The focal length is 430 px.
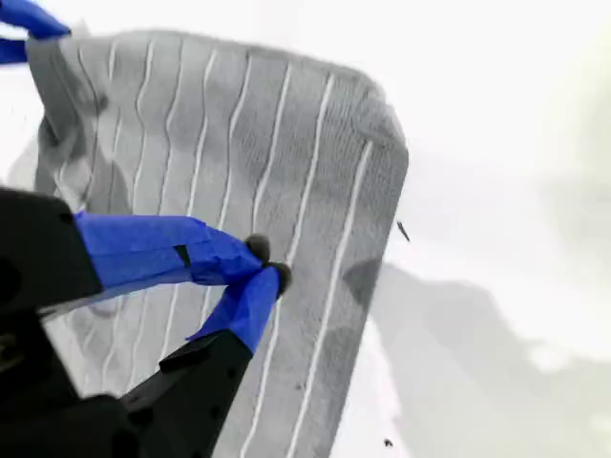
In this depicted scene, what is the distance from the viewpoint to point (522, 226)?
139mm

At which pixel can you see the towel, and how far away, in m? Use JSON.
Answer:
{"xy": [240, 125], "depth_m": 0.198}

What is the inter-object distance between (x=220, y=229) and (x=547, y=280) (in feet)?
0.461

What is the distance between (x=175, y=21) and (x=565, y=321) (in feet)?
0.702

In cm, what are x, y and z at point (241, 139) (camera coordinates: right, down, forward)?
(-3.1, -4.1, 19.9)

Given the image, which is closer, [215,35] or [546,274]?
[546,274]

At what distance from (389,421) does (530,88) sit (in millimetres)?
133

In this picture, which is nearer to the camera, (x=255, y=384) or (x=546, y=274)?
(x=546, y=274)

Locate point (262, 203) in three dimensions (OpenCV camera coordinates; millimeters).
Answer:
(-21, -11, 196)

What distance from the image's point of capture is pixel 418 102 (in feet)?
0.501

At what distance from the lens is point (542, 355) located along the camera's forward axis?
14.0 centimetres

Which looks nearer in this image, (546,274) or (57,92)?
(546,274)

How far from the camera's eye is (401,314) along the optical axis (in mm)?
166

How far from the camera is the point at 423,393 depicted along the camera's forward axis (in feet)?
0.541

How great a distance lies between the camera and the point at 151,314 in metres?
0.254

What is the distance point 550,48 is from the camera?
0.129m

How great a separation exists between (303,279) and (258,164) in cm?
5.5

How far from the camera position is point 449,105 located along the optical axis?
0.147 meters
